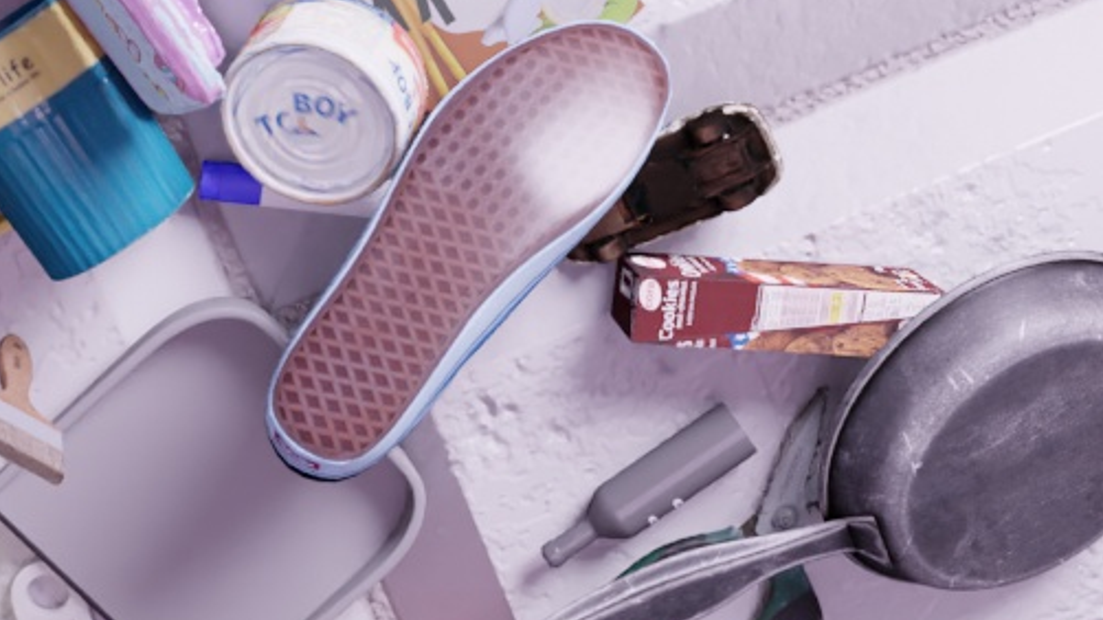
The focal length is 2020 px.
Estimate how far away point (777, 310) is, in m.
0.92
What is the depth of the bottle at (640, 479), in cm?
97.3
